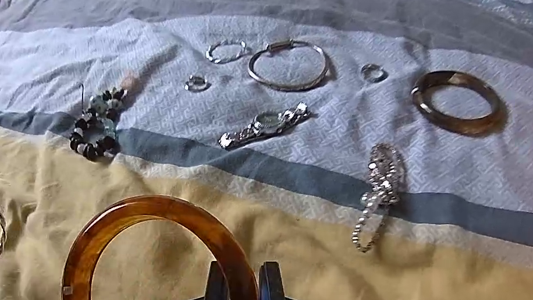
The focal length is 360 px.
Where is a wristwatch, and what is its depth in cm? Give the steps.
Position in the image: (269, 123)
Edge pixels: (219, 138), (309, 111)
Apparent span = √((309 - 219)² + (138 - 111)²) = 94 px
Actual span ≈ 7.0 cm
Depth = focal length · actual span / apparent span = 360 · 7.0 / 94 = 26.8 cm
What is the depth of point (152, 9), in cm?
43.1
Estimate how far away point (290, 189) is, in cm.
21.6
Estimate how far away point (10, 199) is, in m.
0.237
